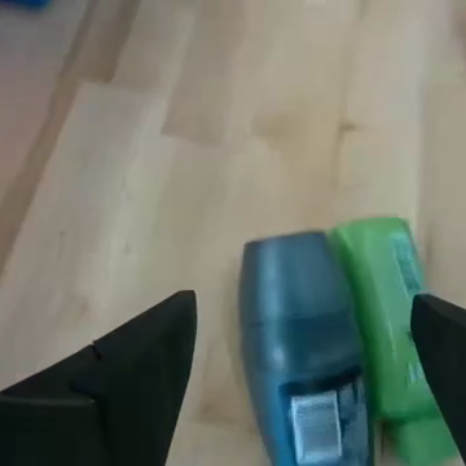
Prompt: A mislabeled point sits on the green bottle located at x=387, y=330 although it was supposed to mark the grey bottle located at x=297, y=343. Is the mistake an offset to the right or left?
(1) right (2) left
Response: 1

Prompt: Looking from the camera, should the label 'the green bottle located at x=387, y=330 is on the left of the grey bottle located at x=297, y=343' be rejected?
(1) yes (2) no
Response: 1

